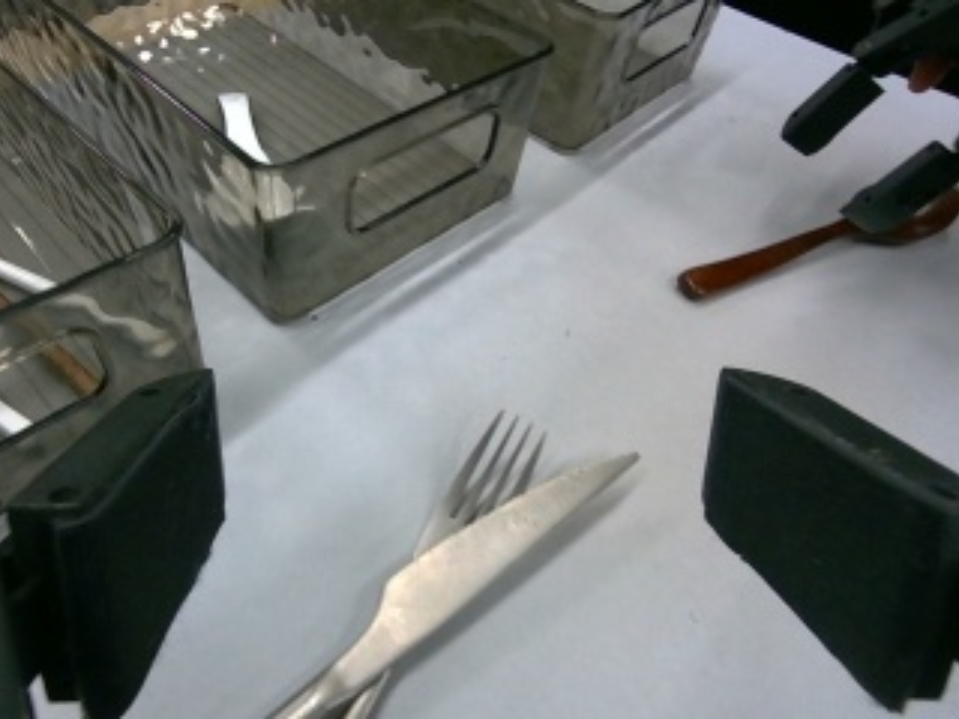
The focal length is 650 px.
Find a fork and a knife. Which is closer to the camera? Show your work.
Fork: pixel (472, 495), depth ≈ 22.3 cm
Knife: pixel (433, 588), depth ≈ 19.4 cm
Compare the depths: 19.4 < 22.3
Answer: knife
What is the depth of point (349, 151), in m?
0.22
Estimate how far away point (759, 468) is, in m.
0.09
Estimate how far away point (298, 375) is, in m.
0.25
